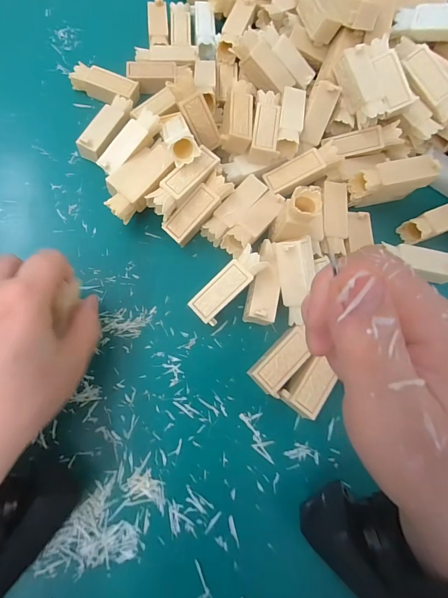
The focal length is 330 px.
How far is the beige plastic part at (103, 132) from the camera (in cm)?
28.7
